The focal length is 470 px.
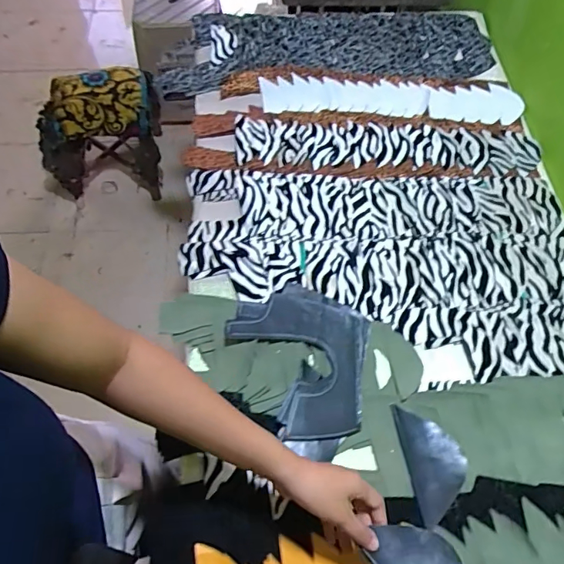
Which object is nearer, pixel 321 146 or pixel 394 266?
pixel 394 266

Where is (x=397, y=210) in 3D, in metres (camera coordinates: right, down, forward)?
(0.186, -0.115, 0.757)

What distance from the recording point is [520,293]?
688 millimetres

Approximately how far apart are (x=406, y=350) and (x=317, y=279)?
6.36 inches

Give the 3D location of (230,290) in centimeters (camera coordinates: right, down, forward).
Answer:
(-7.6, 1.3, 69.2)

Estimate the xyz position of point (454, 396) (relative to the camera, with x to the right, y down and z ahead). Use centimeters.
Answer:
(22.3, 14.8, 60.7)

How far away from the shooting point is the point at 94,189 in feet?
5.876

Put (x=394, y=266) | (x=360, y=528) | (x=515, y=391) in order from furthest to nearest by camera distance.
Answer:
(x=394, y=266) > (x=515, y=391) > (x=360, y=528)

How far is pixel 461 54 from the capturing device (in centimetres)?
96.4

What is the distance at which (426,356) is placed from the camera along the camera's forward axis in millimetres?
648

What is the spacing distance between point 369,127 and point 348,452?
22.24 inches

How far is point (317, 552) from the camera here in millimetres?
532

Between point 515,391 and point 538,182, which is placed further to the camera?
point 538,182

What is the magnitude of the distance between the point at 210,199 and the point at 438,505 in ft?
1.794

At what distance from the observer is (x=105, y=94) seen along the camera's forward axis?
1.482 metres

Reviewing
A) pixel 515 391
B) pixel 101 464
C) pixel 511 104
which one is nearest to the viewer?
pixel 101 464

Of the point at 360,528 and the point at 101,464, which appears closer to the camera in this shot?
the point at 360,528

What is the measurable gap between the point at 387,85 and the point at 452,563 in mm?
802

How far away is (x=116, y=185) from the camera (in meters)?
1.790

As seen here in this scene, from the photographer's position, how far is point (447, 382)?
0.627m

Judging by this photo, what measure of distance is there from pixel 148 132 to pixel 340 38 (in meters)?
0.831

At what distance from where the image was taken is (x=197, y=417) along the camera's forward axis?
1.410ft

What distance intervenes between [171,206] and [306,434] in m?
1.372
